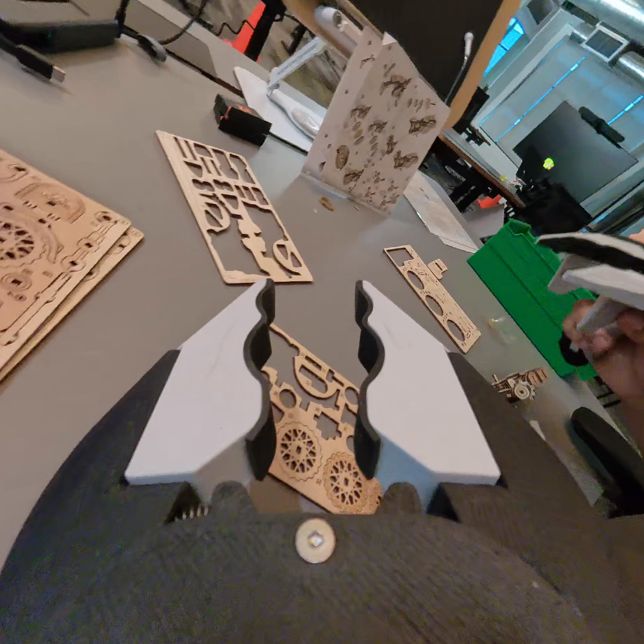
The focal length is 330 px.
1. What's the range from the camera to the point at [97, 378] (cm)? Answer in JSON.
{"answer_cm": 15.4}
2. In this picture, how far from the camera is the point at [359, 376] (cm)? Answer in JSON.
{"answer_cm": 26.7}
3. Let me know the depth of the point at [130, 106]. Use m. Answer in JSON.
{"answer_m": 0.282}
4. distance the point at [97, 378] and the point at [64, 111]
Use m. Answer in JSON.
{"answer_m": 0.209}
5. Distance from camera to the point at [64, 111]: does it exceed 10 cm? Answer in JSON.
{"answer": true}
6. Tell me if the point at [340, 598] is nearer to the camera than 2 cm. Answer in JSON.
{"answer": false}
